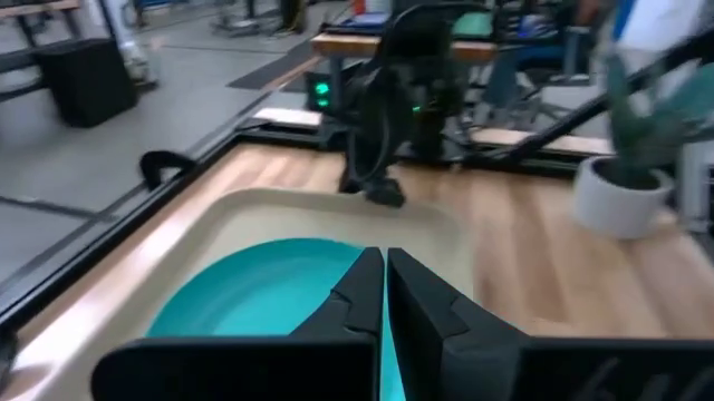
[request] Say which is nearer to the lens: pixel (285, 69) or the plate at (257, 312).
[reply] The plate at (257, 312).
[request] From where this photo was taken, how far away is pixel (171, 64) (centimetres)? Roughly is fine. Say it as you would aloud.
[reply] Four hundred forty-one centimetres.
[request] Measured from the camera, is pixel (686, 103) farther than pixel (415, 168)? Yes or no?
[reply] No.
